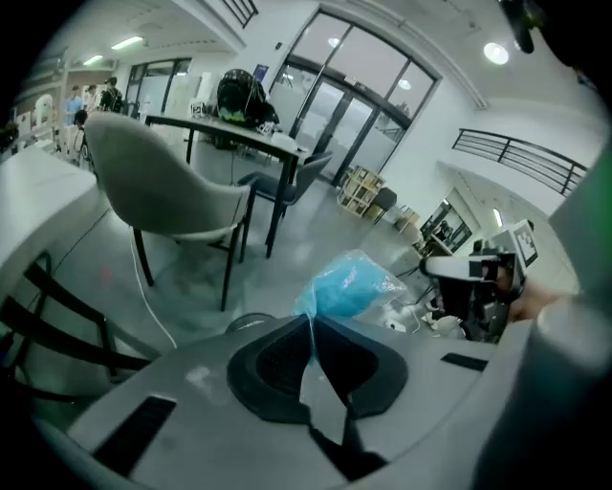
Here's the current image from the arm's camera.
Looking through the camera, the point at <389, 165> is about 319.1 centimeters away.
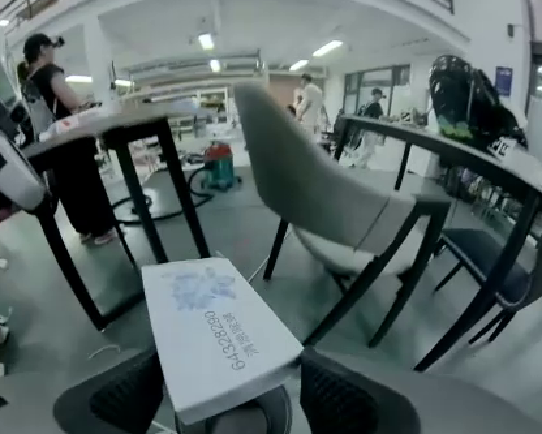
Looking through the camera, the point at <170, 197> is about 192.4 centimeters away.
